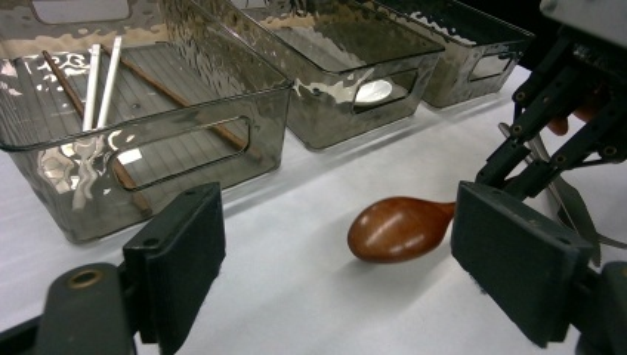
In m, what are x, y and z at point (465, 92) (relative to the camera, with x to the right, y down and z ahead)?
(0.183, -0.101, 0.380)

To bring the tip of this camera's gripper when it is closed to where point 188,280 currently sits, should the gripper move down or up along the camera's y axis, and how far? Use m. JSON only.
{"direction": "down", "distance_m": 0.017}

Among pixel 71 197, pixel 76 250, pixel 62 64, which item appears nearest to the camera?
pixel 71 197

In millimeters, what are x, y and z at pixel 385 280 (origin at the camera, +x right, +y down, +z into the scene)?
(47, 66, 203)

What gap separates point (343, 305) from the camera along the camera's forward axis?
0.615 feet

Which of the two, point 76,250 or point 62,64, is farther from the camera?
point 62,64

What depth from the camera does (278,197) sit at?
24.1cm

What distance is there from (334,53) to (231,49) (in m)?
0.205

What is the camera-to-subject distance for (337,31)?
432mm

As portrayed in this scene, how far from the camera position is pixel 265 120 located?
215mm

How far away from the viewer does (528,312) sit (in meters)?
0.071

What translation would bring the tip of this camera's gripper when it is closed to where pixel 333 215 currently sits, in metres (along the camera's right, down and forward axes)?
(0.005, 0.021, 0.124)

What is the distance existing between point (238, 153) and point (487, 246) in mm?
171

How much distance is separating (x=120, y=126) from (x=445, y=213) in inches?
7.44

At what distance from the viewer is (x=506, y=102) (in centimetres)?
41.9

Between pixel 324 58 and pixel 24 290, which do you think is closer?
pixel 24 290

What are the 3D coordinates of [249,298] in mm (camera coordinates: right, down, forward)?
(-36, 69, 182)

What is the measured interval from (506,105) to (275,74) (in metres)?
0.335

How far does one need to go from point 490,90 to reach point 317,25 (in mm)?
256

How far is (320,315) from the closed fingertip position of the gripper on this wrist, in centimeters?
9.9

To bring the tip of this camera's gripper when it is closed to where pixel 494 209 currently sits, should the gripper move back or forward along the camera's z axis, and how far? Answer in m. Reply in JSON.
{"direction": "back", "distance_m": 0.032}

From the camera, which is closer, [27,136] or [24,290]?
[24,290]

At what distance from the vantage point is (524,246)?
0.072m

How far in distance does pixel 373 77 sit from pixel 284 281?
173 mm

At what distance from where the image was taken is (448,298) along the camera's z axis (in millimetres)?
201

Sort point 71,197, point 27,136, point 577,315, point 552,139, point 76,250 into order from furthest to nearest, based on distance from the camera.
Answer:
1. point 552,139
2. point 27,136
3. point 76,250
4. point 71,197
5. point 577,315

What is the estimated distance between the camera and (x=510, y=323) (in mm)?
195
